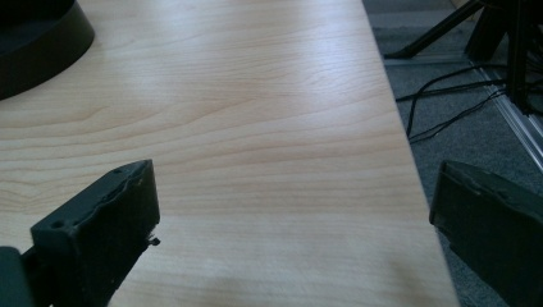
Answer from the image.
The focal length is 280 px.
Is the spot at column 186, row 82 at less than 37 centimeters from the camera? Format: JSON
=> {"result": true}
